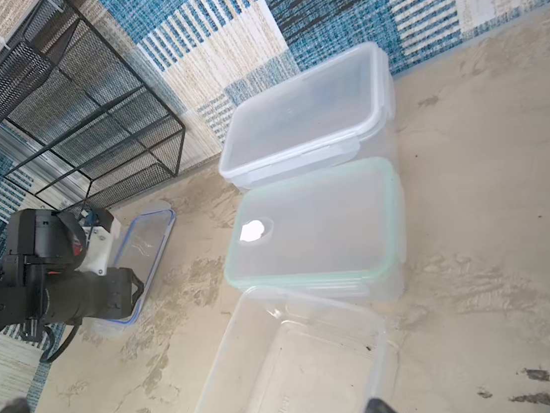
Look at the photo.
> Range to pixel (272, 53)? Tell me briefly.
Maybe 0.606 m.
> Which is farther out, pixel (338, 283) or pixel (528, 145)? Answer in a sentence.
The farther one is pixel (528, 145).
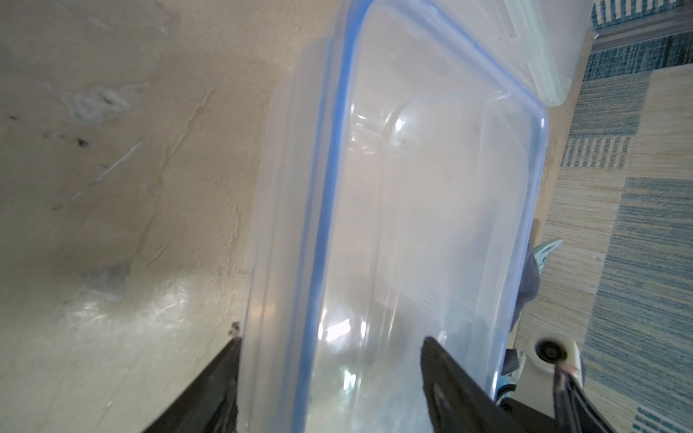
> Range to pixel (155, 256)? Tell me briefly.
Maybe 0.114 m.
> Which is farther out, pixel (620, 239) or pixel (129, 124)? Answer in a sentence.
The farther one is pixel (620, 239).
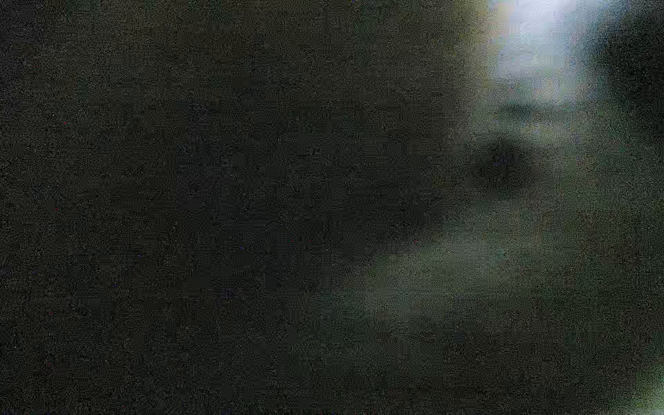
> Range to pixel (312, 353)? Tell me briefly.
Maybe 0.031 m.
